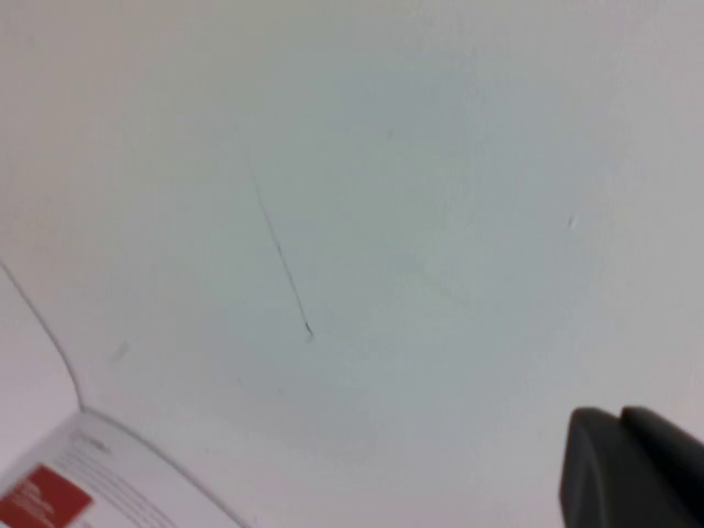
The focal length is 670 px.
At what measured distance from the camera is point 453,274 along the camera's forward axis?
31.8 centimetres

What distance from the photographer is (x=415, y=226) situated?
0.314 meters

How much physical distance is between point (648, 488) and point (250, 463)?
0.393m

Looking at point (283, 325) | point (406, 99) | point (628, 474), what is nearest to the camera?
point (628, 474)

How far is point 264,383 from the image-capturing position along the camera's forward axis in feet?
1.359

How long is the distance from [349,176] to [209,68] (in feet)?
0.279

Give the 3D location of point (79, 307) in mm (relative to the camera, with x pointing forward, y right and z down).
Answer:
(450, -181, 19)

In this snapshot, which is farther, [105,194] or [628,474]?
[105,194]

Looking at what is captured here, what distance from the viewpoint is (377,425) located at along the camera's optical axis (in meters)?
0.392

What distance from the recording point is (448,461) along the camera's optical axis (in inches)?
15.06

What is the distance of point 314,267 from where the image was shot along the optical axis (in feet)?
1.165

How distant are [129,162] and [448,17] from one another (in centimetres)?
20.0

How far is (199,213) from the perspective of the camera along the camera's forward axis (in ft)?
1.216

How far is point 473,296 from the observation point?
0.319 meters

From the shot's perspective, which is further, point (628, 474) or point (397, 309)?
point (397, 309)

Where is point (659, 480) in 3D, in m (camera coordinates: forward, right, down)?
(0.091, 0.042, 0.027)

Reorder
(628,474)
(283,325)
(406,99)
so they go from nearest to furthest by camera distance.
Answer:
(628,474) < (406,99) < (283,325)

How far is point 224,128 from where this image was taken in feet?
1.103

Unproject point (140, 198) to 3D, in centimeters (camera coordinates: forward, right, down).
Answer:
(38.3, -12.0, -4.6)

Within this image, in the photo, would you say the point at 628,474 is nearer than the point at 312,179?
Yes

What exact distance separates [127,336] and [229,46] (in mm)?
217

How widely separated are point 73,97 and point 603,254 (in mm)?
286

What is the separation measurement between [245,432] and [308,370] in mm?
81
